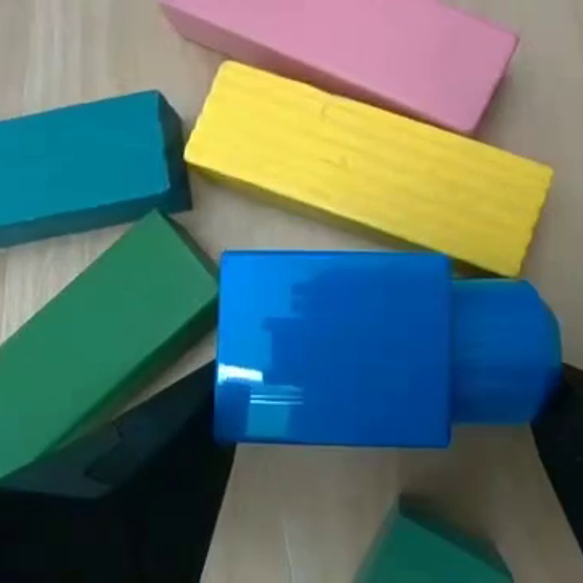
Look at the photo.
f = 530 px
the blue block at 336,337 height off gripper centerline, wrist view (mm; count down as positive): -22
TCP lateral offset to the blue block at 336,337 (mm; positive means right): -10
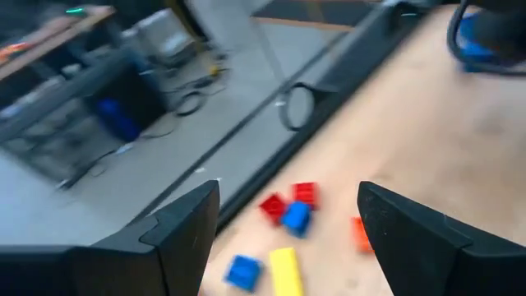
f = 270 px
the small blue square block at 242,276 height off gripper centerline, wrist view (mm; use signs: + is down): 176
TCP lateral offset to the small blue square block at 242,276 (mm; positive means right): -36
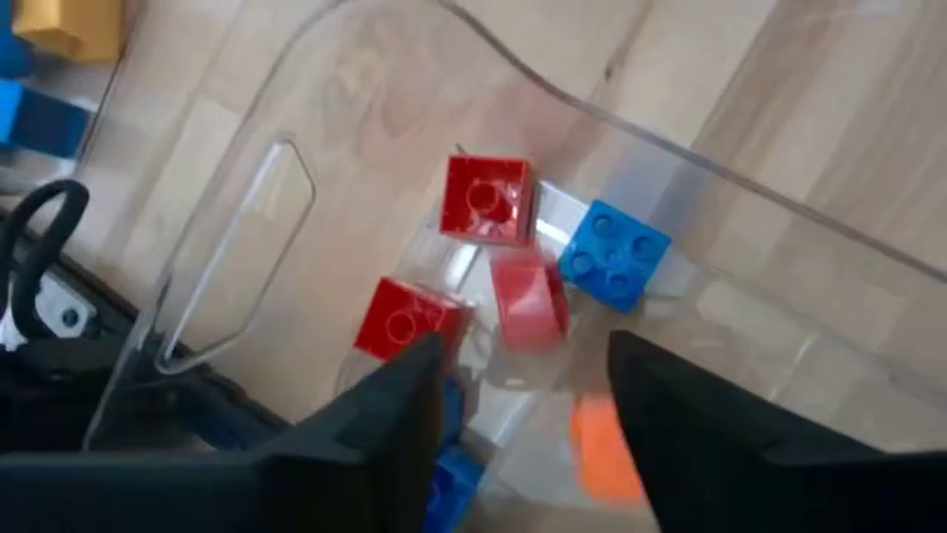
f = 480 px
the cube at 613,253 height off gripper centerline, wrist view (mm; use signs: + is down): -2
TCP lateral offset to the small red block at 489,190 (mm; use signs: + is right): -6
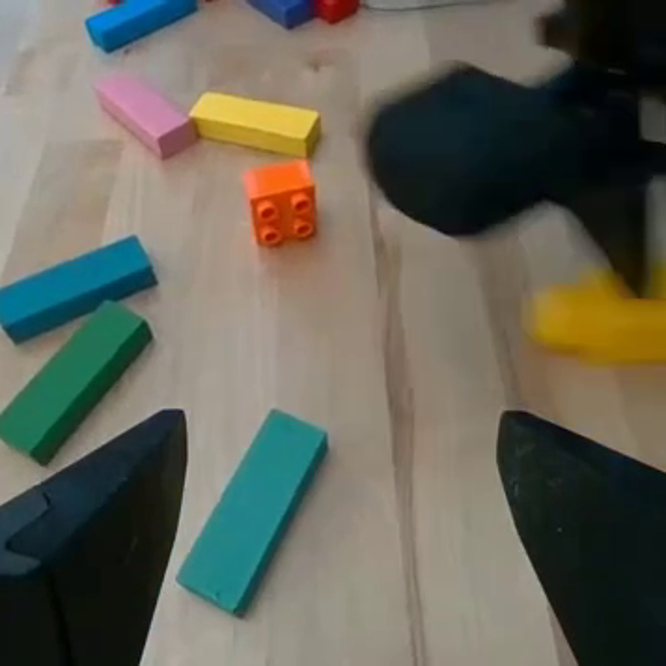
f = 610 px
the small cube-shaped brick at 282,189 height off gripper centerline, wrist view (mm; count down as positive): -26
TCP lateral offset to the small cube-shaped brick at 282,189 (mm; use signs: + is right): -12
